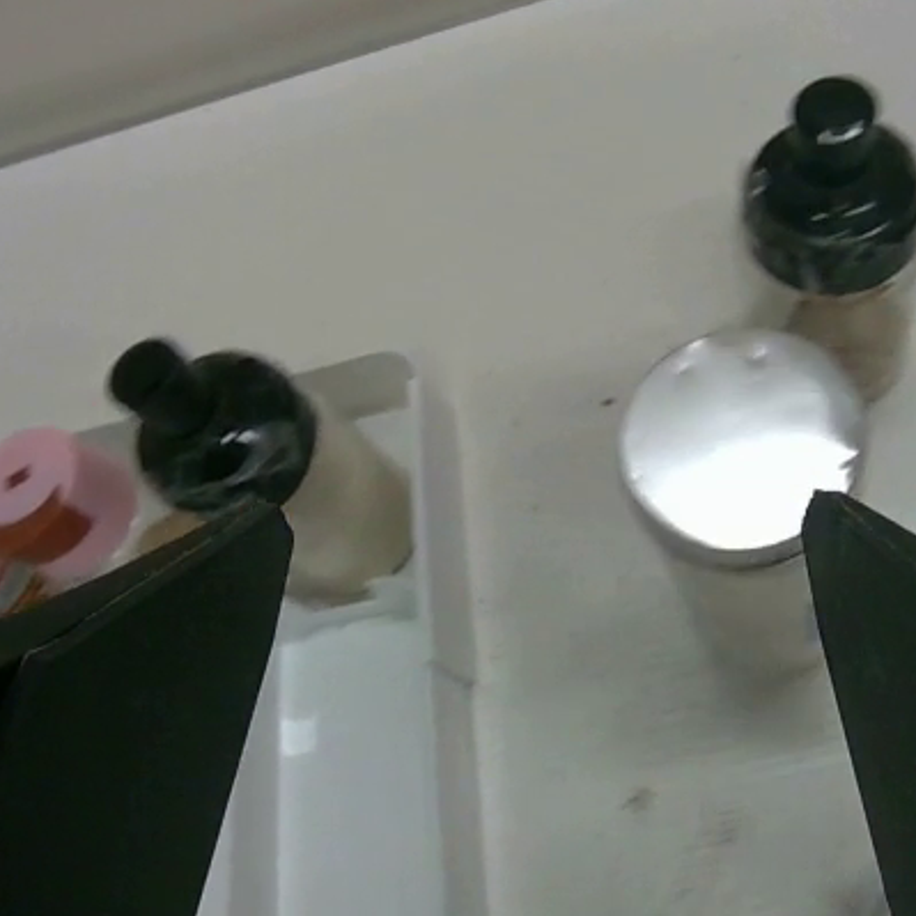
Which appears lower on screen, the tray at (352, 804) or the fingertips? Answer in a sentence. The tray at (352, 804) is lower in the photo.
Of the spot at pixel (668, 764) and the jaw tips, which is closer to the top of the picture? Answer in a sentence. The jaw tips are closer to the top edge than the spot at pixel (668, 764).
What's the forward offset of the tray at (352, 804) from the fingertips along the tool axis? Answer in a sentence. The fingertips would draw level with the tray at (352, 804) after a forward move of 2.1 cm.
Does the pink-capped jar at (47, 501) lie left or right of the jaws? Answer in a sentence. The pink-capped jar at (47, 501) lies to the gripper's left.
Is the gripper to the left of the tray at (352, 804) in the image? No
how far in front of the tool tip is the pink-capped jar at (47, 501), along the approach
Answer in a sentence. The forward distance from the fingertips along the gripper's pointing direction to the pink-capped jar at (47, 501) is 9.0 cm.
